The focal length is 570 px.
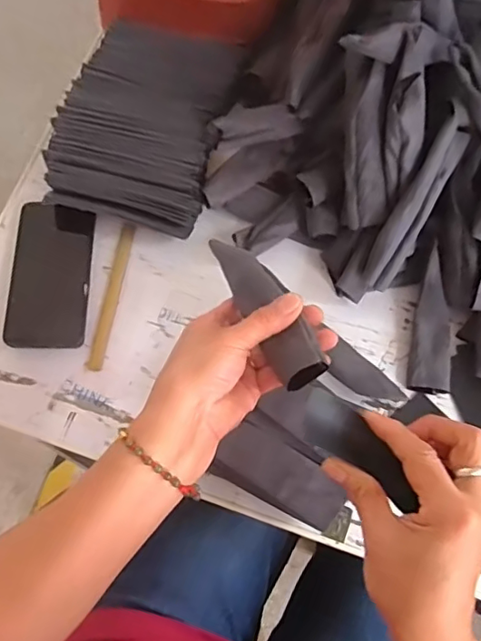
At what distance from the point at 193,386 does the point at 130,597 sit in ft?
0.900

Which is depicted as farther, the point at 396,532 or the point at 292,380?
the point at 292,380

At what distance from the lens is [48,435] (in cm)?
53.1

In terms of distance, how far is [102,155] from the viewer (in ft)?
2.001

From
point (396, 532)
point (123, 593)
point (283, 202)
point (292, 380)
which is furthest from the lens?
point (283, 202)

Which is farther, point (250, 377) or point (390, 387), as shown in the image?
point (390, 387)

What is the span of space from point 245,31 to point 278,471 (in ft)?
1.519

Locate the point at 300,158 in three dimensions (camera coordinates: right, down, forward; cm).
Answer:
(6.1, -16.0, 61.2)

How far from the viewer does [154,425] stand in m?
0.359

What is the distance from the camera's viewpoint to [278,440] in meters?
0.476

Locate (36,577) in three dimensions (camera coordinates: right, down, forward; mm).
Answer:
(-128, 161, 334)

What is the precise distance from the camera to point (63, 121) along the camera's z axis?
0.621m

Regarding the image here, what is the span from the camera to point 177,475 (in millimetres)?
361

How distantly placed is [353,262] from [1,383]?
14.36 inches

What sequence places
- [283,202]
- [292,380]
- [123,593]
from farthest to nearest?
[283,202], [123,593], [292,380]

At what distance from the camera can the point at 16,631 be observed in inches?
12.95

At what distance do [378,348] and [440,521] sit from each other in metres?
0.282

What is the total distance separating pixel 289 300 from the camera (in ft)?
1.331

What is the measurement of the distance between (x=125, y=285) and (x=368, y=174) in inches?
10.28

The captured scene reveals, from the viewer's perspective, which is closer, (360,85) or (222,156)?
(360,85)

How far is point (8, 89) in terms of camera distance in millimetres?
2071

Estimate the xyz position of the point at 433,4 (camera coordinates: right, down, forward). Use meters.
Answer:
(0.158, -0.253, 0.510)

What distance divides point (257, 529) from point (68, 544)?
298 millimetres
